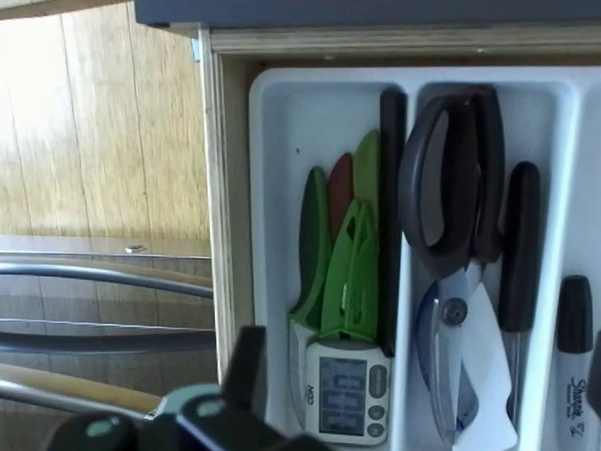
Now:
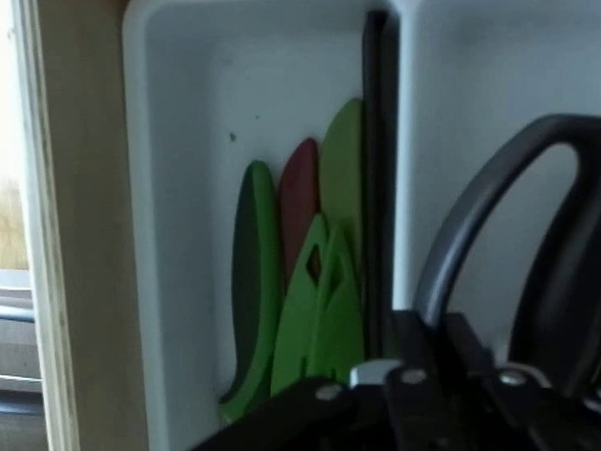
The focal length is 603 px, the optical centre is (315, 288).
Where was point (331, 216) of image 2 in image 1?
[360, 199]
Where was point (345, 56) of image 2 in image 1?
[369, 105]
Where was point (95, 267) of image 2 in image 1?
[238, 232]
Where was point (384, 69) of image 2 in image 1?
[395, 116]
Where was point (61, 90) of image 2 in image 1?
[228, 137]
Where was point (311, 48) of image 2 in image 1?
[349, 100]
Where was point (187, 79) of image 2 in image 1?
[277, 119]
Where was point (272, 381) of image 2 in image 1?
[323, 298]
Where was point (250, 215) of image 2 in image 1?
[311, 199]
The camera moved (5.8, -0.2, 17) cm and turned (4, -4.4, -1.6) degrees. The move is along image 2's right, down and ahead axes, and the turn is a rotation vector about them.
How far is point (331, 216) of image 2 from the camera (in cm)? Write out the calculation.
Same point in image 1: (360, 199)
Lens distortion: small
Without the rotation = (360, 199) rotated by (-4, 4.4, 1.6) degrees = (408, 243)
Disparity in x = 408 - 331 = 77 px
Pixels from centre = 408 - 315 = 93 px
Depth = (focal length · move right - pixels from centre · move ahead) / disparity = (603 · 5.8 - 93 · 17) / 77 = (3497.4 - 1581) / 77 = 1916.4 / 77 = 24.9 cm
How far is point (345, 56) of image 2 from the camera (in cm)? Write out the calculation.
Same point in image 1: (369, 105)
Lens distortion: small
Without the rotation = (369, 105) rotated by (-4, 4.4, 1.6) degrees = (419, 151)
Disparity in y = 151 - 56 = 95 px
Pixels from centre = 151 - 288 = -137 px
Depth = (focal length · move down - pixels from centre · move ahead) / disparity = (603 · (-0.2) - (-137) · 17) / 95 = (-120.6 - (-2329)) / 95 = 2208.4 / 95 = 23.2 cm
